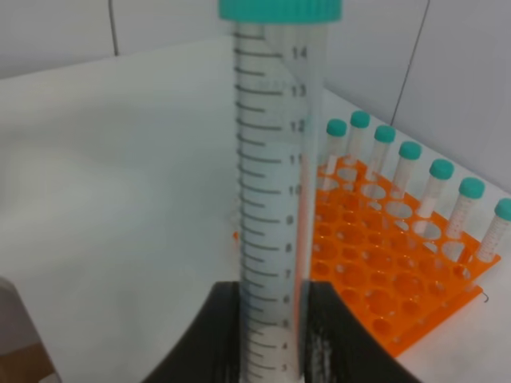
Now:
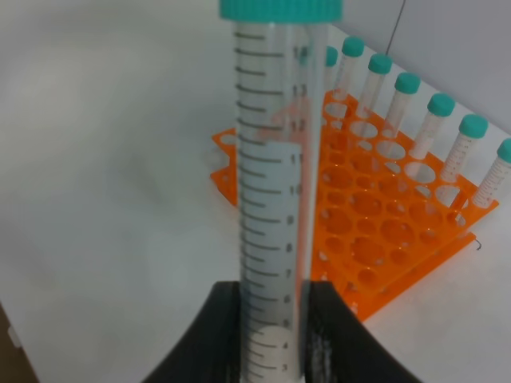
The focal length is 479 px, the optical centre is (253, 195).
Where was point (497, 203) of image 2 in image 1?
[499, 258]
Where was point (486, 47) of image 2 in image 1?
[482, 116]
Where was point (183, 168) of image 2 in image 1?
[208, 228]
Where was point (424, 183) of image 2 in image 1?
[431, 240]
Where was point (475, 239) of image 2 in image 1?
[482, 292]
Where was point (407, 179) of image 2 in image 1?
[415, 235]
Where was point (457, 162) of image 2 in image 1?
[460, 220]
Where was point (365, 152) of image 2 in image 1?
[375, 211]
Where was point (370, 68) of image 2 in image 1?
[375, 137]
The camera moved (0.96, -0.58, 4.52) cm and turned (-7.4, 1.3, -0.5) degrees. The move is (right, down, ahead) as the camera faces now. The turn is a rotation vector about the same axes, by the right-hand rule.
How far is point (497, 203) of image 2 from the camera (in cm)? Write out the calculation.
In image 1: (499, 258)
Lens distortion: small
With the camera's turn undone = (499, 258) rotated by (7.4, -1.3, 0.5) degrees = (483, 197)
Disparity in x = 483 - 497 = -14 px
Pixels from centre = 483 - 253 = 230 px
Depth = (focal length · move right - pixels from centre · move ahead) / disparity = (479 · 0.96 - 230 · 4.52) / (-14) = (459.84 - 1039.6) / (-14) = -579.76 / (-14) = 41.4 cm
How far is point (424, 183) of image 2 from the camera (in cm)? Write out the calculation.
In image 1: (431, 240)
Lens distortion: small
With the camera's turn undone = (431, 240) rotated by (7.4, -1.3, 0.5) degrees = (418, 179)
Disparity in x = 418 - 424 = -6 px, too small to triangulate
Depth by eye ≈ 43.8 cm
